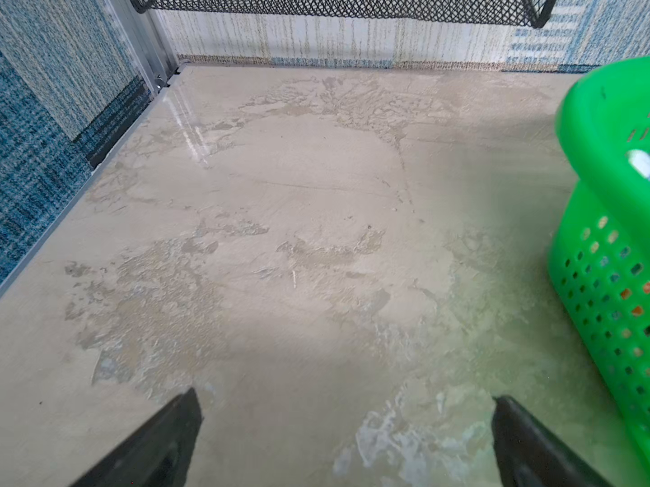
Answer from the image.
### Find the depth of pixel column 200, row 36.
0.390m

### Tell which is farther away: pixel column 288, row 35 or pixel column 111, row 438.
pixel column 288, row 35

### Does pixel column 249, row 331 sit beyond the 0.1m mark from the camera? Return a boolean.
true

### Is the camera more than 0.1m away from pixel column 570, row 383? Return a boolean.
true

### In three-dimensional space, how far apart are pixel column 570, row 383 and pixel column 249, row 331?
0.176m

### depth from camera for pixel column 380, row 418
0.150m

### How far from the camera would you say pixel column 520, row 440 is?
0.076m

